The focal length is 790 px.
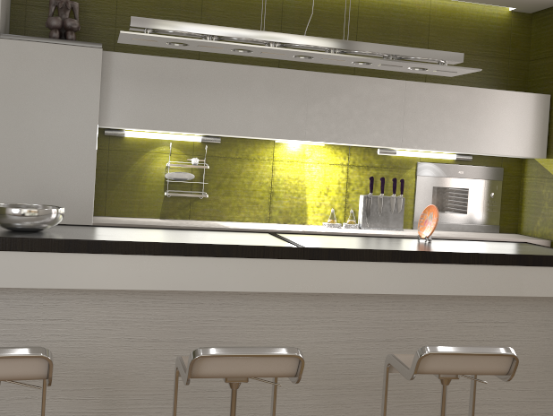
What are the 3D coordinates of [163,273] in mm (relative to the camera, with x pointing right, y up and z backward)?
(-459, -267, -3271)

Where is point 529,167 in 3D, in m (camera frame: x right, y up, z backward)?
(1.79, 0.29, -5.52)

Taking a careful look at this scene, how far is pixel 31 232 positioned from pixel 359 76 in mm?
2382

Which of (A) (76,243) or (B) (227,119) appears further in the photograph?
(B) (227,119)

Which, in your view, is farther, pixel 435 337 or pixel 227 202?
pixel 227 202

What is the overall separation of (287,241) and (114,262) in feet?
2.63

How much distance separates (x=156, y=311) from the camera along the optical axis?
3482 mm

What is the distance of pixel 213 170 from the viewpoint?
512 centimetres

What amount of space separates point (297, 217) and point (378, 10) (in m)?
1.50

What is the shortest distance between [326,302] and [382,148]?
197 cm

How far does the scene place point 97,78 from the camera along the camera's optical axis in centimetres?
447

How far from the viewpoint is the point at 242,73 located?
188 inches

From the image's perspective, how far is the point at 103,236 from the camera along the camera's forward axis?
134 inches

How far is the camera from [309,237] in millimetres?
3933

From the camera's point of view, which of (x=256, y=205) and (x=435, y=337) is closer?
(x=435, y=337)

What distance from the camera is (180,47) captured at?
3674 millimetres

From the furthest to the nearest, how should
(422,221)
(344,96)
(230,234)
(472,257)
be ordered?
(344,96) > (422,221) > (230,234) > (472,257)

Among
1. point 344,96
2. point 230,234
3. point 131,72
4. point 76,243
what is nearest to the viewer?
point 76,243

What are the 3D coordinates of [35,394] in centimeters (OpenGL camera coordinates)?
(-100, -78, -339)

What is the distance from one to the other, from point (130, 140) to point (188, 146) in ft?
1.19

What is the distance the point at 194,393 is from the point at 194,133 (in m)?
1.77

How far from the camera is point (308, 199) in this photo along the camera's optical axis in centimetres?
528

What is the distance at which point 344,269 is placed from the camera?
3.45 m
